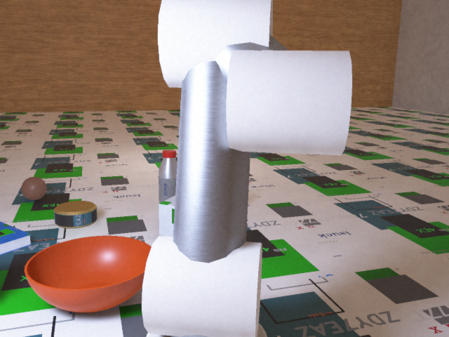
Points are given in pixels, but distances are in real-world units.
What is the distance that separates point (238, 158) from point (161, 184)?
538 mm

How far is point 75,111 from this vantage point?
10.211 ft

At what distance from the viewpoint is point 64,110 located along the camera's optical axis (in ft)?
10.228

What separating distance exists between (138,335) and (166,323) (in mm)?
130

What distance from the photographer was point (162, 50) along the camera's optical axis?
43.6cm

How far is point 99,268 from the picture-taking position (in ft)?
2.199

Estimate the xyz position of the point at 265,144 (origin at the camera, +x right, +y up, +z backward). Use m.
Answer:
(0.039, 0.023, -0.414)

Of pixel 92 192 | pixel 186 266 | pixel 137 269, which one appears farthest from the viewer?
pixel 92 192

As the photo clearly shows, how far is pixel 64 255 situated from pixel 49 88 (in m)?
2.688

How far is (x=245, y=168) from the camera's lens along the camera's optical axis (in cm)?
44.7

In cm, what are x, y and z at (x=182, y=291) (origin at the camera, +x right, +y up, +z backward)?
(-4.0, -11.8, -41.2)

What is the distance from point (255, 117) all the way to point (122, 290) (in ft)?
0.969

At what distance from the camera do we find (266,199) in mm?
1092

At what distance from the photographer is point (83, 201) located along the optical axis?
934 mm

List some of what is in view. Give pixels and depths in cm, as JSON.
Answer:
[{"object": "bowl", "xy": [88, 272], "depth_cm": 66.3}]

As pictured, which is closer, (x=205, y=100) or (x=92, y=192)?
(x=205, y=100)

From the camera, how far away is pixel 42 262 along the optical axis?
62.3 cm

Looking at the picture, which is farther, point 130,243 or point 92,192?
point 92,192
